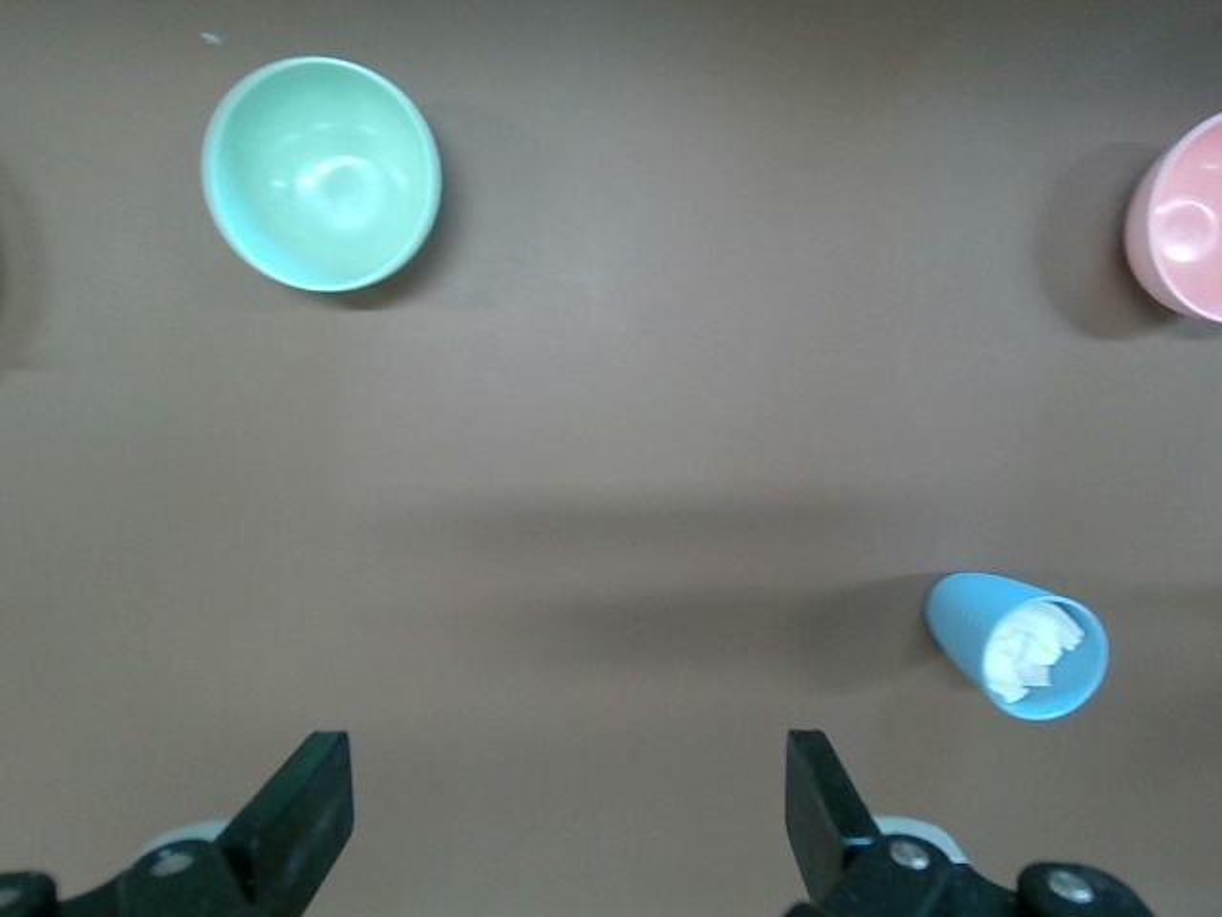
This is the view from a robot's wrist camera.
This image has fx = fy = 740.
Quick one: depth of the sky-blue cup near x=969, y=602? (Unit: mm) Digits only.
492
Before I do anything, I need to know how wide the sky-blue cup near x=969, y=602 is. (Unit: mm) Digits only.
77
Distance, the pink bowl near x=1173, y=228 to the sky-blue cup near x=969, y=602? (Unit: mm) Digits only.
297
